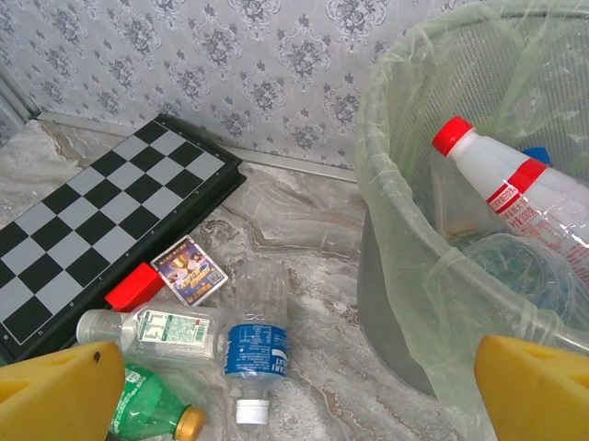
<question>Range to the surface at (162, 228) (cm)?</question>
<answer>approximately 45.7 cm</answer>
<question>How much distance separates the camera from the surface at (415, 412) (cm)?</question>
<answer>approximately 37.0 cm</answer>
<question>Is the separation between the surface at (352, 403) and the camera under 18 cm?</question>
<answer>no</answer>
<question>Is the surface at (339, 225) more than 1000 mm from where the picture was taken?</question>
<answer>no</answer>
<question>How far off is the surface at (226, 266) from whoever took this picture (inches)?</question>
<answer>approximately 18.5 in</answer>
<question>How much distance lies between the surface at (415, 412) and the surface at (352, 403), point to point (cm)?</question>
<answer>approximately 6.6 cm</answer>
